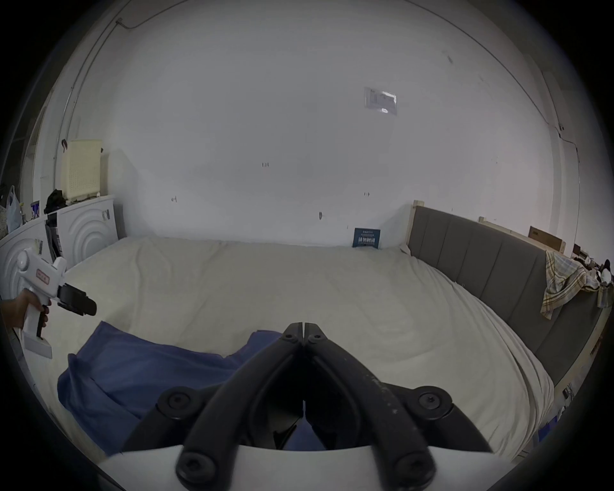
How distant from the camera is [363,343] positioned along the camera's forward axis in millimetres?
382

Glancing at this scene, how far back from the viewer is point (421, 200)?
975 millimetres

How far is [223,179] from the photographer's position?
0.962 metres

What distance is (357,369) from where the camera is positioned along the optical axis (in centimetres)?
6.1

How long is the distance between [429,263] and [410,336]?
562 mm

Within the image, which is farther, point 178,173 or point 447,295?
point 178,173

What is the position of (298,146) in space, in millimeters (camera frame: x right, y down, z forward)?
(-50, -564, 928)

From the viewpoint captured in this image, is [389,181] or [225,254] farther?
[389,181]

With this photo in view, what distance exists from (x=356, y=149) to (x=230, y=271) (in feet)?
3.045

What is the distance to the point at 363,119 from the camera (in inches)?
34.68

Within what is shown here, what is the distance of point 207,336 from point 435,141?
157.0cm

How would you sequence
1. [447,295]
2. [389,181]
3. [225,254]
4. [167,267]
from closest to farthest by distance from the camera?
[447,295] < [167,267] < [225,254] < [389,181]

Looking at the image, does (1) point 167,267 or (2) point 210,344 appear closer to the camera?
(2) point 210,344

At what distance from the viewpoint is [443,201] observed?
105.5cm

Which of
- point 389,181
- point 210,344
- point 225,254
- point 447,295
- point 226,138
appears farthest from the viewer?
point 389,181

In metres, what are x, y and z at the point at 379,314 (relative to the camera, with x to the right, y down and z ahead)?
(0.210, 0.200, 0.479)

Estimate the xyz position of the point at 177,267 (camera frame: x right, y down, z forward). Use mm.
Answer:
(-545, 89, 635)

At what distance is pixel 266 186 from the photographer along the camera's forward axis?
39.02 inches

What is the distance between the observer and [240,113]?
0.838 metres

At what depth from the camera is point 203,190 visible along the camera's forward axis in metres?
0.973

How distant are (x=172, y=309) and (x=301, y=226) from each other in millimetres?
813

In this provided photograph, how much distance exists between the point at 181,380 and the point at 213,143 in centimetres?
114.0

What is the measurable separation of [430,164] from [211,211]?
1477 mm
